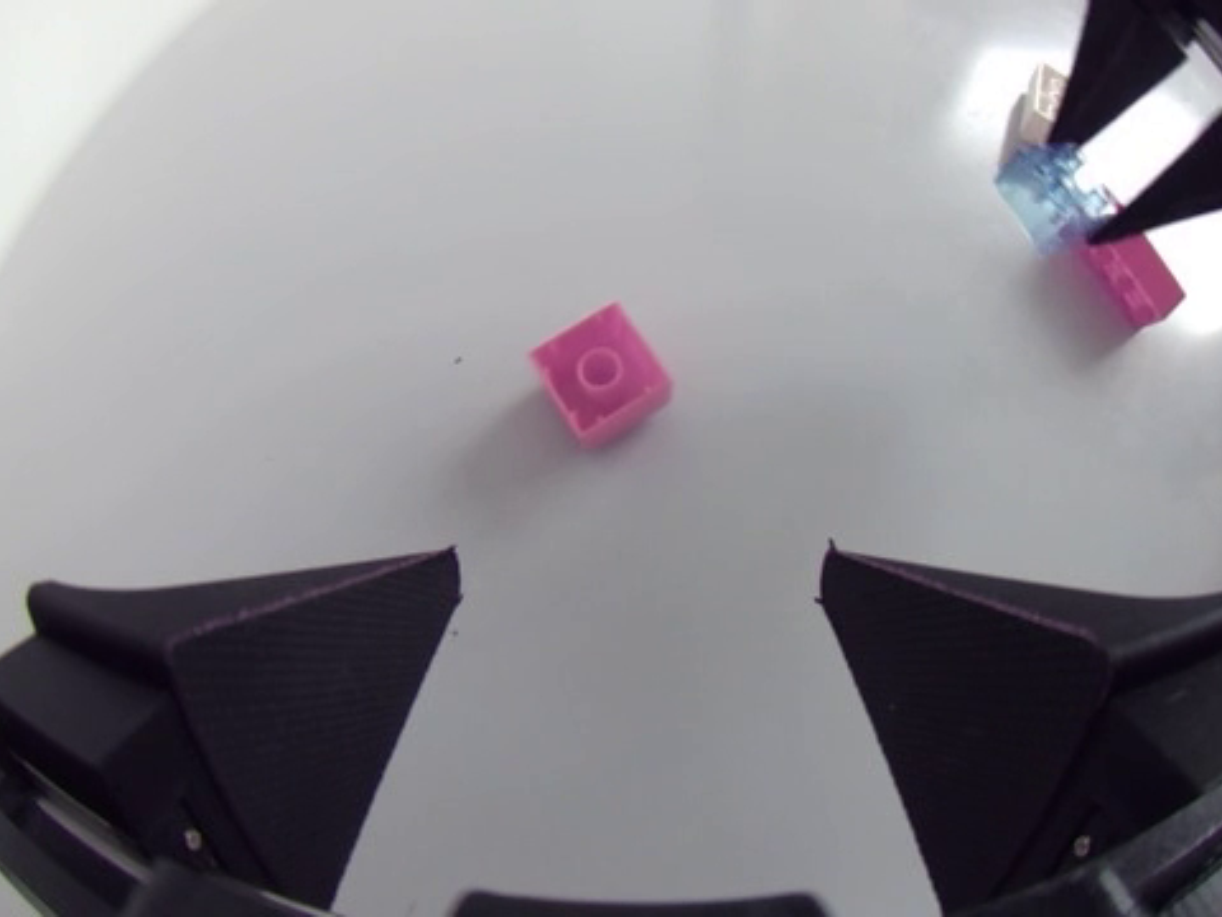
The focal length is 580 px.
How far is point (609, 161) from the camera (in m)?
0.22
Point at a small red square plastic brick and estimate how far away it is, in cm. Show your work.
Location: (607, 383)
Endpoints: (570, 328), (633, 424)
Size in the image = sqrt((633 - 570)^2 + (424 - 328)^2) = 115 px
Real size: about 3.5 cm
Distance from the camera = focal length * real size / size in the image = 580 * 3.5 / 115 = 17.7 cm
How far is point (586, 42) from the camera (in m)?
0.25
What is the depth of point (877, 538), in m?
0.17
